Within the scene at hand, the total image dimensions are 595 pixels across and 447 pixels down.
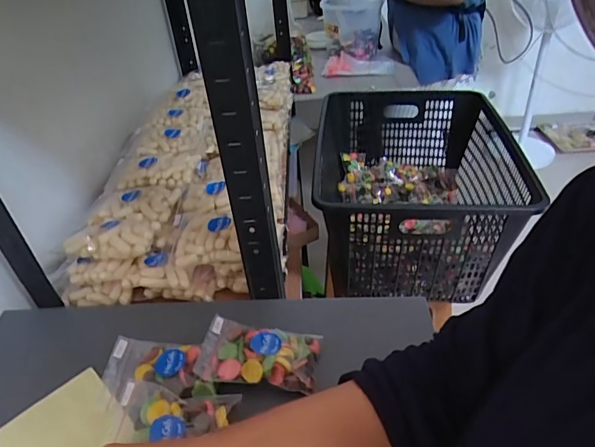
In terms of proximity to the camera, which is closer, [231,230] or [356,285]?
[231,230]

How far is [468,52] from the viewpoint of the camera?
4.917 feet

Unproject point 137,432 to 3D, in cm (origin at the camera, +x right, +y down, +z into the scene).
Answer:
(-13.4, 17.5, 37.0)

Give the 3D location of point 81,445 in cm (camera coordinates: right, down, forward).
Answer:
(-18.3, 18.9, 37.5)

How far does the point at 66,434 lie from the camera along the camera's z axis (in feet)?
1.260

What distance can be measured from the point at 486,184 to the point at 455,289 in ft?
0.979

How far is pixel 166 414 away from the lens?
374 millimetres

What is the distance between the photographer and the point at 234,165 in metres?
0.420

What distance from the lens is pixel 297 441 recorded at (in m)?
0.287

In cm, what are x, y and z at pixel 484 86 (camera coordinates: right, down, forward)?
(111.7, -81.8, 263.8)

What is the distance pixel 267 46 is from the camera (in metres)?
1.367

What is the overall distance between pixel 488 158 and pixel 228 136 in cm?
89.5

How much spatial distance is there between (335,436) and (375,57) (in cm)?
151.0

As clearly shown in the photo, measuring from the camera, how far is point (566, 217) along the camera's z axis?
27.7cm

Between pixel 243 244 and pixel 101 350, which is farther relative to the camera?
pixel 101 350

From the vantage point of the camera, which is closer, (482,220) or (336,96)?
(482,220)

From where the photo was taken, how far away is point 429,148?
1342mm

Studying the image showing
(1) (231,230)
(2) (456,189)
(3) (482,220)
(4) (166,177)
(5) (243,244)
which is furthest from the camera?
(2) (456,189)

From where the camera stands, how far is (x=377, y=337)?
0.496 m

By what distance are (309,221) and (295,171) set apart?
0.817ft

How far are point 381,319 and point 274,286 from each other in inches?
5.13

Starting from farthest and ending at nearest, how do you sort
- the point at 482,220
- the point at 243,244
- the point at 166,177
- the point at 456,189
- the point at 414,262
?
the point at 456,189
the point at 414,262
the point at 482,220
the point at 166,177
the point at 243,244

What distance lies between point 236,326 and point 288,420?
0.169m
